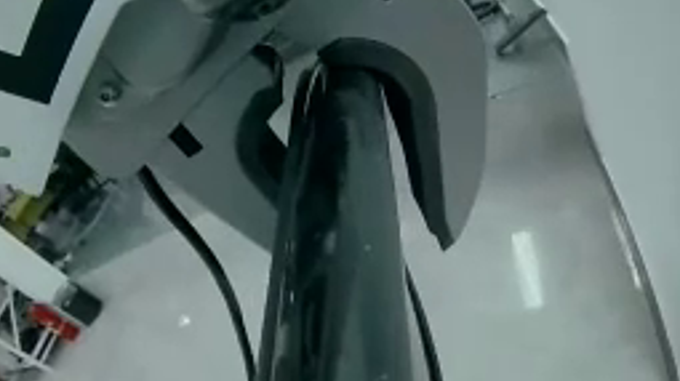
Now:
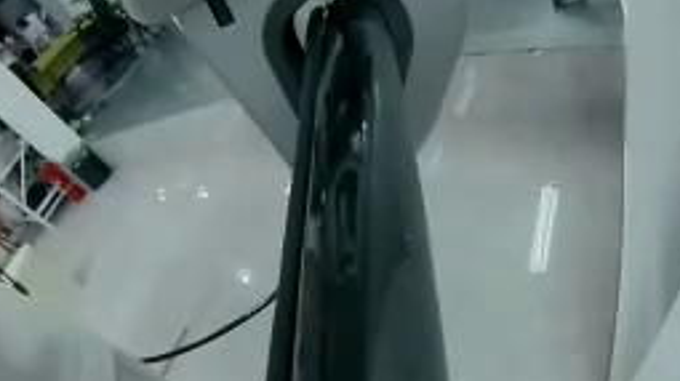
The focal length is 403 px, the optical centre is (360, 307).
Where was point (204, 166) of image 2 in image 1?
[198, 279]
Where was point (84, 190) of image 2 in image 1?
[77, 327]
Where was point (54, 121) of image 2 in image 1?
[38, 261]
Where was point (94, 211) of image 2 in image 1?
[90, 346]
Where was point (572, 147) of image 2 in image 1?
[551, 172]
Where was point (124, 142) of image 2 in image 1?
[110, 273]
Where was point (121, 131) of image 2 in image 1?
[105, 263]
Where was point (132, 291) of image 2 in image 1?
out of view
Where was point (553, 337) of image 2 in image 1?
[599, 338]
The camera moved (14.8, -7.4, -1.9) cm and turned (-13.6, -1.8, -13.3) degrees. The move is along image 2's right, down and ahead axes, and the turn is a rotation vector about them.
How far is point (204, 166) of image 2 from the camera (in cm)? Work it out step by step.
Match in image 1: (198, 279)
Lens distortion: too large to triangulate
Estimated depth ≈ 213.0 cm
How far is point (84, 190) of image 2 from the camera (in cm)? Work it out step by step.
Match in image 1: (77, 327)
Lens distortion: too large to triangulate
Estimated depth ≈ 288.4 cm
